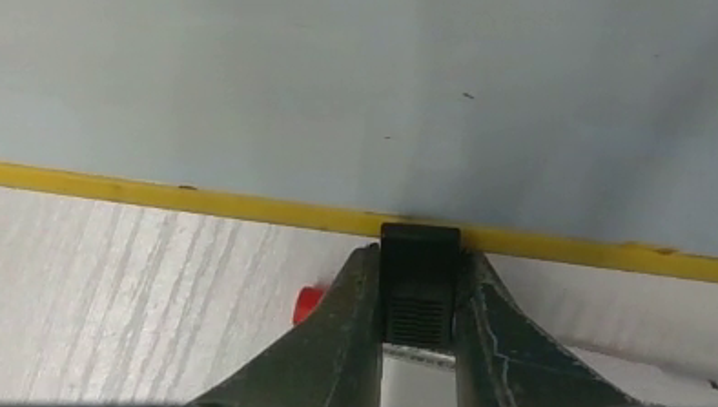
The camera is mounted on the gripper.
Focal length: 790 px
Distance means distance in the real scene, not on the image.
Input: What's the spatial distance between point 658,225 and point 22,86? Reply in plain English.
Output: The distance separating point 658,225 and point 22,86 is roughly 0.13m.
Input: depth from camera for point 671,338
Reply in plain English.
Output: Measured from the camera, point 671,338 is 0.15m away.
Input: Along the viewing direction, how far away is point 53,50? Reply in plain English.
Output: The picture puts point 53,50 at a depth of 0.16m.
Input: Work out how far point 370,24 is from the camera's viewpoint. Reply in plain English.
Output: From the viewpoint of this photo, point 370,24 is 0.15m away.
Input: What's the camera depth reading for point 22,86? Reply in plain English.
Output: The camera's distance to point 22,86 comes out to 0.16m.
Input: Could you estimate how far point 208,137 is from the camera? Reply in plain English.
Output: The estimated depth of point 208,137 from the camera is 0.16m.
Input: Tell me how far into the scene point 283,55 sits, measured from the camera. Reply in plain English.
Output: The picture puts point 283,55 at a depth of 0.15m.
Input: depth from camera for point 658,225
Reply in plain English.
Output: The z-distance from the camera to point 658,225 is 0.15m.
